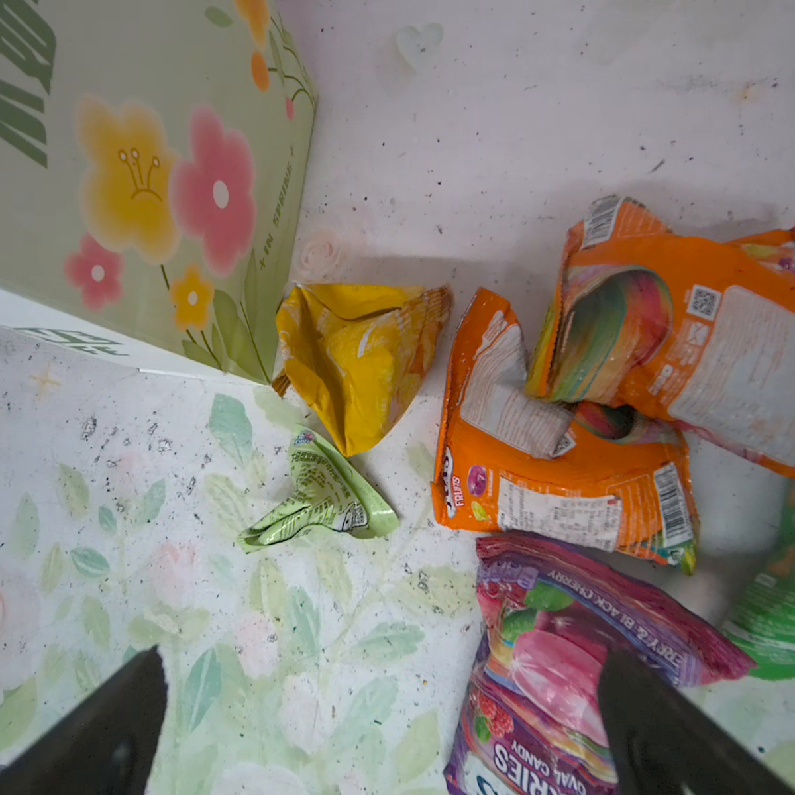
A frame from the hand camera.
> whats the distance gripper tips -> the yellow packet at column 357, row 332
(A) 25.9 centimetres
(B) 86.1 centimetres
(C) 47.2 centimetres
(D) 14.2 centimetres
(D)
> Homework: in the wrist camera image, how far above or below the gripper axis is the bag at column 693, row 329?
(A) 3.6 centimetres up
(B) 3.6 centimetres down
(A)
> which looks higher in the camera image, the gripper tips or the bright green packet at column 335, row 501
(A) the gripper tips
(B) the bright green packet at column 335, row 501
(B)
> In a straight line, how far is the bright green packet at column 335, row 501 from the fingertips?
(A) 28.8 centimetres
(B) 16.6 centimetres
(B)
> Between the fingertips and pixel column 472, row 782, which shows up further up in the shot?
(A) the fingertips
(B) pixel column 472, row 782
(A)
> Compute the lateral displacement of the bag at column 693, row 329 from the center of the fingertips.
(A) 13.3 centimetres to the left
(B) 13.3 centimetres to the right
(B)
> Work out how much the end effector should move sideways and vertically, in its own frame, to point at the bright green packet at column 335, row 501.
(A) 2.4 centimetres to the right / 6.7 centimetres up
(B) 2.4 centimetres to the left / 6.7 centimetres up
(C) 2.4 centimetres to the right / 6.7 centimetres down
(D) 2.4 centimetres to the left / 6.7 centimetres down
(D)
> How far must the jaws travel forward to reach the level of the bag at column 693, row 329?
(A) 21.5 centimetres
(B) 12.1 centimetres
(B)
